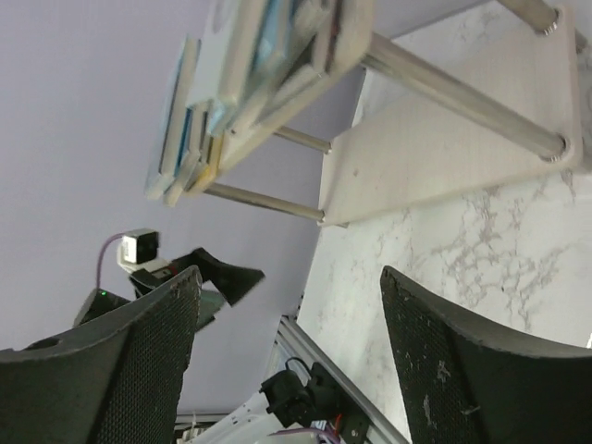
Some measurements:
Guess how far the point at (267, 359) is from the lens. 1.003 m
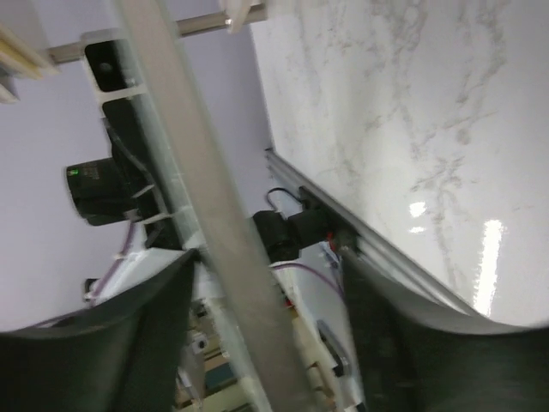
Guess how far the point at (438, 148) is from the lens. 0.298 m
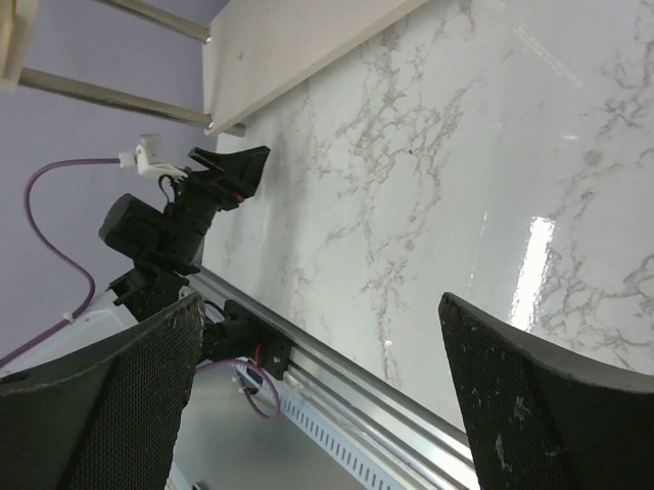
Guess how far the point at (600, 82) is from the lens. 0.321 m
